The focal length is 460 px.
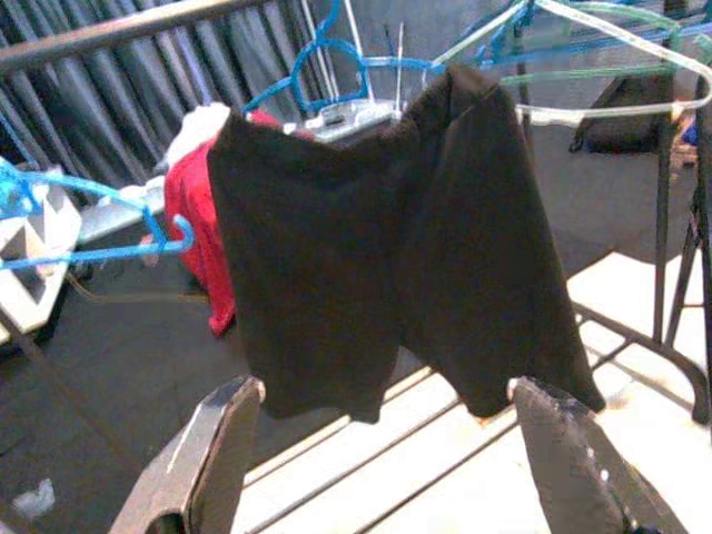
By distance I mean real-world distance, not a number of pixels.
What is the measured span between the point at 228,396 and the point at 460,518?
83.7 cm

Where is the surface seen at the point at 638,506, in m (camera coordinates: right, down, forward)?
(0.042, 0.036, 0.066)

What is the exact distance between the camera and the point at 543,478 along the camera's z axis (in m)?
0.097

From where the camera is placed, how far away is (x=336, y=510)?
0.839 metres

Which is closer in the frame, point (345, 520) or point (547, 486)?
point (547, 486)

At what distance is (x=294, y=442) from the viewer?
0.958 metres

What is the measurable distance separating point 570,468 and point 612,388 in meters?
0.944

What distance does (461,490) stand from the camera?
816 millimetres

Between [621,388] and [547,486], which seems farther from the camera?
[621,388]

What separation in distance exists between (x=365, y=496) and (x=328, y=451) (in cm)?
12.3

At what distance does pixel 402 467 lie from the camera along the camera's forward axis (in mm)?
867

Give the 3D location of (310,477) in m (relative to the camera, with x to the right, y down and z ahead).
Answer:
(-0.097, 0.430, 0.895)

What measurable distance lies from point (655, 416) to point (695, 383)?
0.305ft

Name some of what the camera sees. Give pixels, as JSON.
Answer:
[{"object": "rail", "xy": [121, 25]}]

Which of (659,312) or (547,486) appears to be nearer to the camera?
(547,486)

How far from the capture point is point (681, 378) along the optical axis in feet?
2.820

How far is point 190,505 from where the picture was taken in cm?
6.8

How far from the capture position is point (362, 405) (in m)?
0.584
